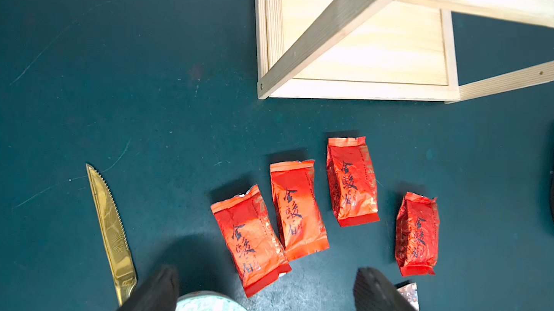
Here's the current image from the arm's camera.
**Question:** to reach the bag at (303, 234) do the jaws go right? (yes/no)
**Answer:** Yes

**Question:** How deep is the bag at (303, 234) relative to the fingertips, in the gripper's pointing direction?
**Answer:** 15.0 centimeters

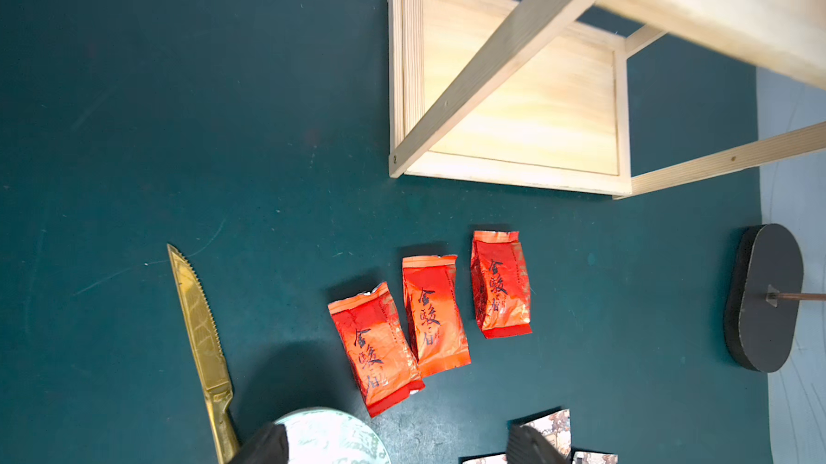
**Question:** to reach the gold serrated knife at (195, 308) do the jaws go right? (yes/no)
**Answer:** No

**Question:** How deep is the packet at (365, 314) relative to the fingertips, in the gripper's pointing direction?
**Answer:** 15.7 centimeters

